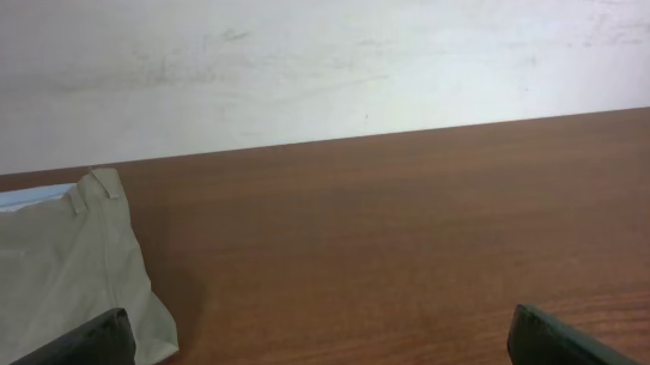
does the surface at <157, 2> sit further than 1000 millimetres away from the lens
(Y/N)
N
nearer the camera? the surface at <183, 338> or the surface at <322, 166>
It's the surface at <183, 338>.
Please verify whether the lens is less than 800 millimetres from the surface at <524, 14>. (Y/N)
Y
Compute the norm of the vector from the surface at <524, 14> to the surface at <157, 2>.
It's about 524 millimetres.
